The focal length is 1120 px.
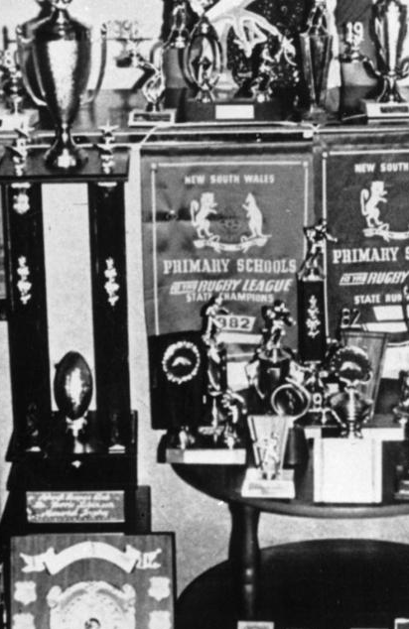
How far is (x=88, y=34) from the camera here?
2455 millimetres

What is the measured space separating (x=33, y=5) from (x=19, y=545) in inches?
70.3

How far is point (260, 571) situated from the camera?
2.85m

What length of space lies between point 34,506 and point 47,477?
0.24ft

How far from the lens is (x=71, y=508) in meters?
2.54

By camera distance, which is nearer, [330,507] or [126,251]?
[330,507]

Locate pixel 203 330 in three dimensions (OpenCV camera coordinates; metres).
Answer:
(0.00, 0.04, 2.66)

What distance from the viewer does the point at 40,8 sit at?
11.5ft

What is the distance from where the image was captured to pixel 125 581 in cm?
253

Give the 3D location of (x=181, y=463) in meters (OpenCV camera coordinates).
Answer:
(-0.05, 0.34, 2.53)

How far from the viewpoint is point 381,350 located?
2631mm

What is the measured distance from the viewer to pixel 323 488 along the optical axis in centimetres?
239

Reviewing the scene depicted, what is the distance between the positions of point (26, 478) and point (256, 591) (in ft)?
2.11

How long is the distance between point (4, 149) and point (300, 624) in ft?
4.42

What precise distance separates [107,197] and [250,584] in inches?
39.4

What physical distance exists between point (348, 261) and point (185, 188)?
443mm

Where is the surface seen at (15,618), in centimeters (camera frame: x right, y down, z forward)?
(-42, 68, 253)

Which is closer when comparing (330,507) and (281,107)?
(330,507)

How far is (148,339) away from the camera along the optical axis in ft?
9.20

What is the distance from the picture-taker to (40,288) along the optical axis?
252cm
